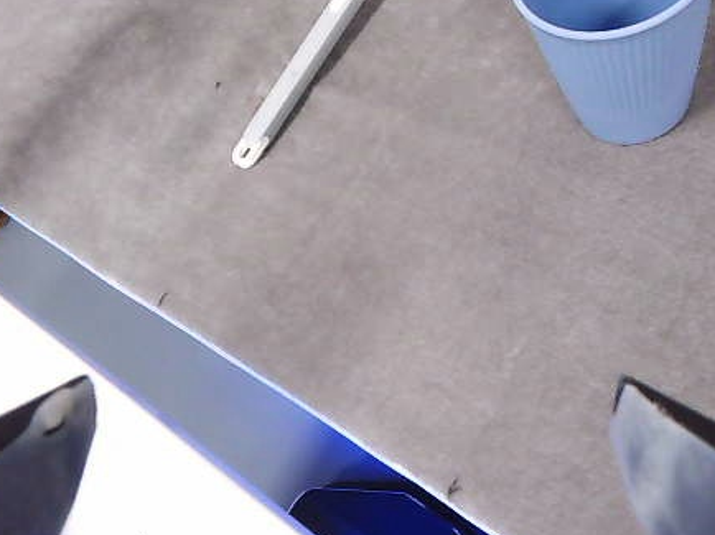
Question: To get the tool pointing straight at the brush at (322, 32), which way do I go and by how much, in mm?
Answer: Left 24 millimetres, then up 30 millimetres.

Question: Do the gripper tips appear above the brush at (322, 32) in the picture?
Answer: No.

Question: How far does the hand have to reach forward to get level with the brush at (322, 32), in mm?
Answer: Roughly 397 millimetres.

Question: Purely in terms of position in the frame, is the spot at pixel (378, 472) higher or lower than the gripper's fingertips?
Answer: Lower.

